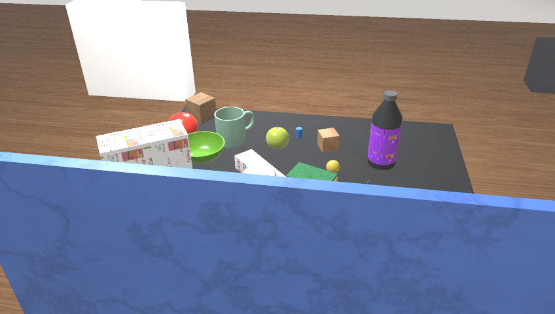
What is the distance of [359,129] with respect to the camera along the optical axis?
4.250 ft

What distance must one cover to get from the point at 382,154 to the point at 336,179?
0.143 metres

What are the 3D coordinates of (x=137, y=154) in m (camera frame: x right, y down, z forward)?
(-0.258, -0.005, 0.846)

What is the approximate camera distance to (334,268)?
59.6 centimetres

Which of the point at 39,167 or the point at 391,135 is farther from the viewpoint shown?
the point at 391,135

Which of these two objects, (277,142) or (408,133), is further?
(408,133)

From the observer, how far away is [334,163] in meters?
1.096

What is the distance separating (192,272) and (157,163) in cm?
29.3

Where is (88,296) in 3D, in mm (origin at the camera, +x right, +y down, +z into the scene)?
(-296, 219, 719)

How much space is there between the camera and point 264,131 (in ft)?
4.228

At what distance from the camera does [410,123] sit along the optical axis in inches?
51.87

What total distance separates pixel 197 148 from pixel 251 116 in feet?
0.566

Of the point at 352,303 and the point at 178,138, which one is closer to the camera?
the point at 352,303

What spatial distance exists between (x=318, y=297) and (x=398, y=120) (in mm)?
557

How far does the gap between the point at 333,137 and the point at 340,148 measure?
2.01 inches

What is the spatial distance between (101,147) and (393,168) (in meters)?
0.678

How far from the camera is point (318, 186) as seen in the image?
53.6cm

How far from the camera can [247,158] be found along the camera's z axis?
1.106m

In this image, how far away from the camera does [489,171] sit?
2705 millimetres

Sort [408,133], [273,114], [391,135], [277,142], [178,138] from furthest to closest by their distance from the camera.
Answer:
[273,114] → [408,133] → [277,142] → [391,135] → [178,138]

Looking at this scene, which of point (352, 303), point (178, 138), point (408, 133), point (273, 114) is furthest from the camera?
point (273, 114)

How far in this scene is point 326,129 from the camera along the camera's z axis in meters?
1.206

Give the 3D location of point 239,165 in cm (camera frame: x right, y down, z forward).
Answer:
(-9.3, 2.2, 111.5)
